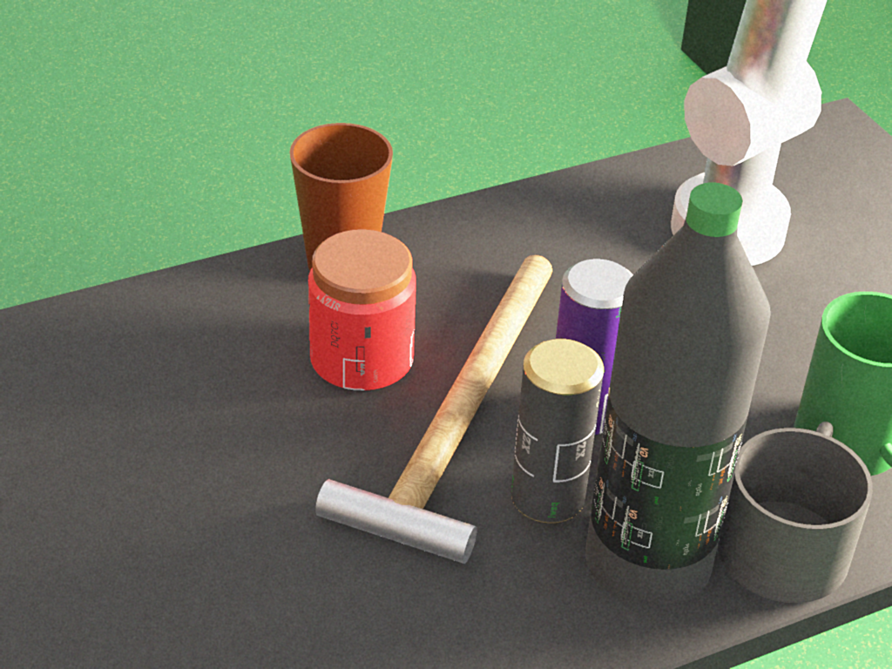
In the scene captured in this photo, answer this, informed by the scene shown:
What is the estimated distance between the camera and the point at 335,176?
131.8 cm

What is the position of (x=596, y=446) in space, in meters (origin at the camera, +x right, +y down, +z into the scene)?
(0.112, 0.083, 1.191)

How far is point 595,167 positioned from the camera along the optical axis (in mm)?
1455

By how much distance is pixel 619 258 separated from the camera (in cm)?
135.9

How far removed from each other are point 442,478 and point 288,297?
233 millimetres

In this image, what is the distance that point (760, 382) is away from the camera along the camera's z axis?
125.0 centimetres

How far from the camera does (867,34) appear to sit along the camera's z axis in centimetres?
297.1

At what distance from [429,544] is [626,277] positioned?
0.23 metres

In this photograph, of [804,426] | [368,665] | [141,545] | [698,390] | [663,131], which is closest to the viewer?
[698,390]

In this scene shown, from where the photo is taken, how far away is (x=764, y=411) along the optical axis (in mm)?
1226

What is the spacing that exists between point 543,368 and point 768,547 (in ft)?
0.63

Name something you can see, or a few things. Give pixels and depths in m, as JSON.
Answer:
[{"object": "cup", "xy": [340, 198], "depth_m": 1.245}, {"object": "jar", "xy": [361, 309], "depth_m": 1.167}]

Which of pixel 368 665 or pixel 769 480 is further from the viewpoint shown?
pixel 769 480

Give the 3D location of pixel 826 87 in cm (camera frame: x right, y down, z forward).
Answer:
(67.1, -43.6, 283.0)

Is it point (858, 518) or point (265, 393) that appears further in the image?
point (265, 393)

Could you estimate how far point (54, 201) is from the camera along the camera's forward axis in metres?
2.50

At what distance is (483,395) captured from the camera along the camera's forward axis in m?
1.21

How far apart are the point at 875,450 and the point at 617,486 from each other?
0.796 ft
